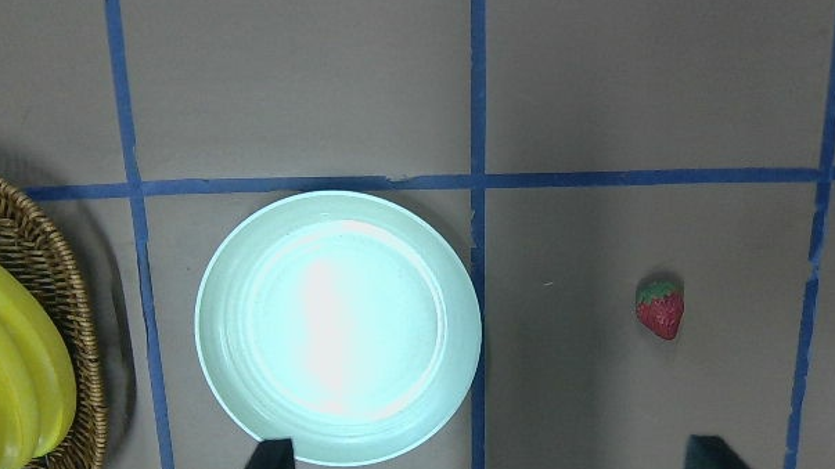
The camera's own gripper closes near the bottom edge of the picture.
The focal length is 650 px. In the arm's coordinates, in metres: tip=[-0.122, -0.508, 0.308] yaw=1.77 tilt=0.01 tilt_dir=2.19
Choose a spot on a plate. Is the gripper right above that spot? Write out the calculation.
Plate: pixel (337, 314)
Going straight down, the gripper lands at: (463, 271)
Error right in the picture ≈ -0.090 m
Error up in the picture ≈ -0.033 m
Picture right, in the arm's axes = (cos(yaw), sin(yaw)) = (cos(1.77), sin(1.77)) = (-0.198, 0.980)
Picture up, in the arm's axes = (-sin(yaw), cos(yaw)) = (-0.980, -0.198)
Move = error right × picture right + error up × picture up = -0.090 × (-0.198, 0.980) + (-0.033) × (-0.980, -0.198) = (0.050, -0.082) m
New position = tip + move = (-0.122, -0.508) + (0.050, -0.082) = (-0.072, -0.590) m
Length of the move = √(0.050² + (-0.082)²) = 0.096 m
Lined up (within 0.02 m)? 0.096 ≥ 0.02, so no
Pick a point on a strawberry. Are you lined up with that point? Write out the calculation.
Strawberry: pixel (659, 300)
Going straight down, the gripper lands at: (463, 271)
Error right in the picture ≈ 0.132 m
Error up in the picture ≈ -0.022 m
Picture right, in the arm's axes = (cos(yaw), sin(yaw)) = (cos(1.77), sin(1.77)) = (-0.198, 0.980)
Picture up, in the arm's axes = (-sin(yaw), cos(yaw)) = (-0.980, -0.198)
Move = error right × picture right + error up × picture up = 0.132 × (-0.198, 0.980) + (-0.022) × (-0.980, -0.198) = (-0.005, 0.134) m
New position = tip + move = (-0.122, -0.508) + (-0.005, 0.134) = (-0.127, -0.374) m
Length of the move = √((-0.005)² + 0.134²) = 0.134 m
Lined up (within 0.02 m)? 0.134 ≥ 0.02, so no
